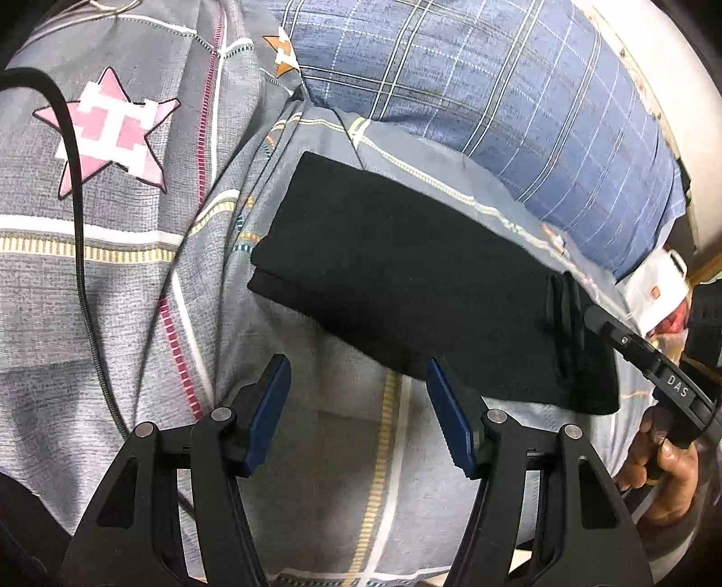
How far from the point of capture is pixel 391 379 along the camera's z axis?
0.519 ft

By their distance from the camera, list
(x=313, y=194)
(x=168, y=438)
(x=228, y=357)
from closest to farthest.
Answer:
(x=168, y=438), (x=228, y=357), (x=313, y=194)

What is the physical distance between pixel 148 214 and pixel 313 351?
120mm

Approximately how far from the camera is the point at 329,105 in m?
0.34

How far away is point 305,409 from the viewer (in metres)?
0.13

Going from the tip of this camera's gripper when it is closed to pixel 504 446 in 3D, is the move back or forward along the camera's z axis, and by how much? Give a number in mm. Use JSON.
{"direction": "back", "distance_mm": 71}

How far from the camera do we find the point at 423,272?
0.18 metres

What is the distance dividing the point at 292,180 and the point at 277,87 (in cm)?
19.5

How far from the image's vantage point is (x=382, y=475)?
0.429 feet

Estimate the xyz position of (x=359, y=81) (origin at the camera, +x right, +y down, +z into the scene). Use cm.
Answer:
(0.2, -29.6, 30.1)

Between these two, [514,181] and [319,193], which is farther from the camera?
[514,181]

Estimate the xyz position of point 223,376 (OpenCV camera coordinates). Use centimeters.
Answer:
(-6.7, 4.1, 12.2)

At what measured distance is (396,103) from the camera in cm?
32.7

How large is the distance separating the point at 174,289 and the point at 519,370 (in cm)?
23.7

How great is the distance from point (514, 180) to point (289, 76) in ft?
1.32

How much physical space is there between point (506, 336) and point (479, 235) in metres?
0.09

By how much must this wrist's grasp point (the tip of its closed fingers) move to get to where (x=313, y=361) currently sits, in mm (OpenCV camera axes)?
(-24, 1, 15)

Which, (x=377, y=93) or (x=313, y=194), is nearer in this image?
(x=313, y=194)

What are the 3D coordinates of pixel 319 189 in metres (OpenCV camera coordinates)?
(-0.026, -0.071, 0.176)

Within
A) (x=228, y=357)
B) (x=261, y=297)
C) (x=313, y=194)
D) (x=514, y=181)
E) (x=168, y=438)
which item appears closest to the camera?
(x=168, y=438)

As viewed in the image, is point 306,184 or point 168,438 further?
point 306,184

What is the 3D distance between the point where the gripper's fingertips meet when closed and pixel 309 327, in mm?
39

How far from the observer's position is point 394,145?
30.3 cm

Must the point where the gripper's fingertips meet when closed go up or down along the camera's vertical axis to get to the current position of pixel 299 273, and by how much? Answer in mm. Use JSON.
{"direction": "up", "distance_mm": 47}

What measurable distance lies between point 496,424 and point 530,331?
0.16m

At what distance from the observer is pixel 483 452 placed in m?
0.06

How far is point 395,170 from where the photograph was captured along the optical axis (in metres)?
0.27
